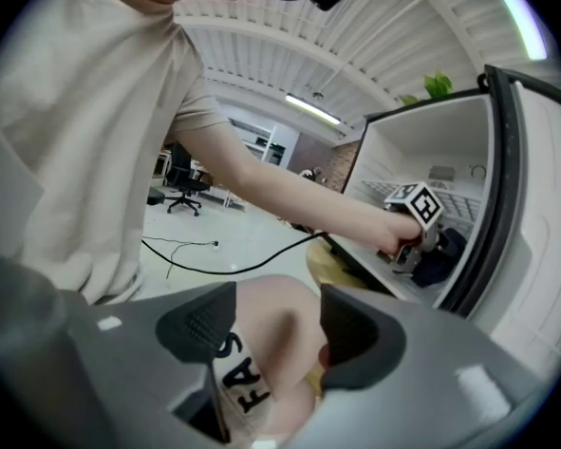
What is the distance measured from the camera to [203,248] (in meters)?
1.355

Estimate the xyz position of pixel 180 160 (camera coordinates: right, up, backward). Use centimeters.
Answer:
(-143.3, 90.2, -167.2)

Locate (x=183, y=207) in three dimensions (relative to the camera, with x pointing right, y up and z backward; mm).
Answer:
(-1490, 250, -1923)

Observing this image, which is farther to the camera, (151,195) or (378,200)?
(378,200)

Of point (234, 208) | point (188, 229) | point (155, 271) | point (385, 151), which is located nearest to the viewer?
point (385, 151)

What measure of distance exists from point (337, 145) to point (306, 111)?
118.0 cm

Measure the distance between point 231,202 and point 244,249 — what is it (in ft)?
5.543

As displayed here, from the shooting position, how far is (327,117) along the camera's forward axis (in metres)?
2.256

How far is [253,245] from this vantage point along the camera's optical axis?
6.112ft

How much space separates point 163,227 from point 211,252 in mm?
640

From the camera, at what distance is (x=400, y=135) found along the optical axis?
0.328 metres

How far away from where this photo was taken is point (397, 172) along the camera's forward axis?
435mm

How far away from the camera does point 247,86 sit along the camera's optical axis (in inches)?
86.90

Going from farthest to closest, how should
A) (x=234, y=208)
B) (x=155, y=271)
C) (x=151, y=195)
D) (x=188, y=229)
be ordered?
(x=234, y=208), (x=188, y=229), (x=155, y=271), (x=151, y=195)

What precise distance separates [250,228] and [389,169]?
2.095 metres

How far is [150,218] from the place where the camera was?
129.7 centimetres

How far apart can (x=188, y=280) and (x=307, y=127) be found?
3645 millimetres

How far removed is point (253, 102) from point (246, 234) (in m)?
2.898

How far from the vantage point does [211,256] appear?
1297mm

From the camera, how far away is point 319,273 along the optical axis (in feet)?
1.036

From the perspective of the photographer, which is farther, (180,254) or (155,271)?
(180,254)

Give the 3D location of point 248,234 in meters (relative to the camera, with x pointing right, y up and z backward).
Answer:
(-0.475, -0.156, -2.064)

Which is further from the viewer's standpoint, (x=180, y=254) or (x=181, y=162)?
(x=181, y=162)
